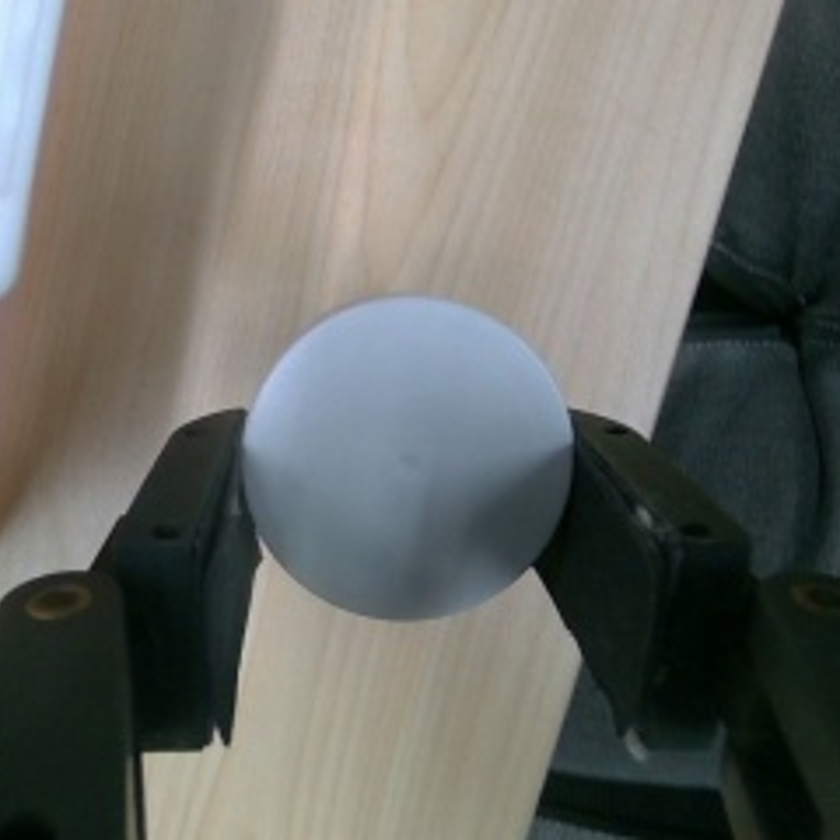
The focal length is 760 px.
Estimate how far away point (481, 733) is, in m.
0.194
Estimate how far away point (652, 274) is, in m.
0.174
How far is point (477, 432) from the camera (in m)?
0.090
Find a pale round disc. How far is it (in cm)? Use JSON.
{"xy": [411, 428], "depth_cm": 9.0}
